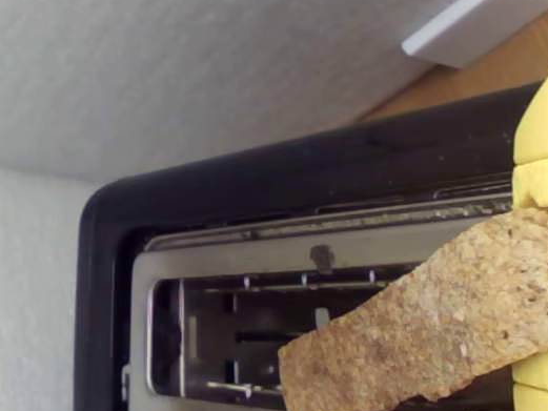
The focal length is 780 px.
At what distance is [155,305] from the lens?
1.231 ft

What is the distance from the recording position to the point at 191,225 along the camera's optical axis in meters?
0.374

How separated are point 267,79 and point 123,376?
24.8cm

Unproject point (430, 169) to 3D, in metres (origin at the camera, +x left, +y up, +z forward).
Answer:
(-0.053, 0.012, 0.295)

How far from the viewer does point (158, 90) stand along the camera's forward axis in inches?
20.43

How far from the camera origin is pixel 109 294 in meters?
0.392

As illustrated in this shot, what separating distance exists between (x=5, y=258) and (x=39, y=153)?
0.081 m

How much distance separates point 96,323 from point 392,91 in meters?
0.315

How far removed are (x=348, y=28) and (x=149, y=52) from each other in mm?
126

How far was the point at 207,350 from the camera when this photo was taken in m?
0.376

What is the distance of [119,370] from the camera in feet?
1.266

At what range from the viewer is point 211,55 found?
0.500 m

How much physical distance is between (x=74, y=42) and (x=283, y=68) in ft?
0.503

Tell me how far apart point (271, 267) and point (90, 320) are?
4.54 inches

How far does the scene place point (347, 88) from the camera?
1.948 feet

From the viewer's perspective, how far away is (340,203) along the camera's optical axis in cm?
32.0

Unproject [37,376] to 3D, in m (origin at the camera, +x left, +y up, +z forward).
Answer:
(0.153, -0.113, 0.493)

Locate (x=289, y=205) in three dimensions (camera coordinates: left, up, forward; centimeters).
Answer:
(-0.7, 0.0, 33.4)
